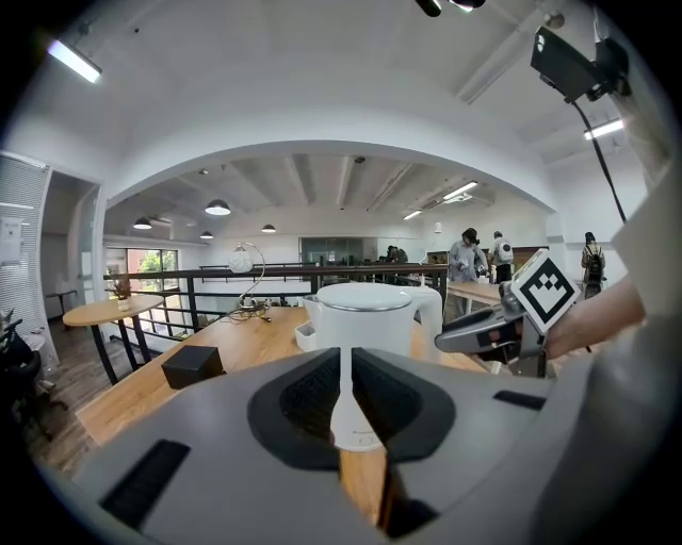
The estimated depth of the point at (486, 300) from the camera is 1.11 meters.
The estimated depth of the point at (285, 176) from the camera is 4.15 meters.
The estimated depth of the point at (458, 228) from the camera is 4.79 meters.
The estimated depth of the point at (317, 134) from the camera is 1.19 meters.
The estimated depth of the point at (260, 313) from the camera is 0.82 meters.
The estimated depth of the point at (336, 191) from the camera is 5.44 meters.
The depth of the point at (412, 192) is 4.81 meters.
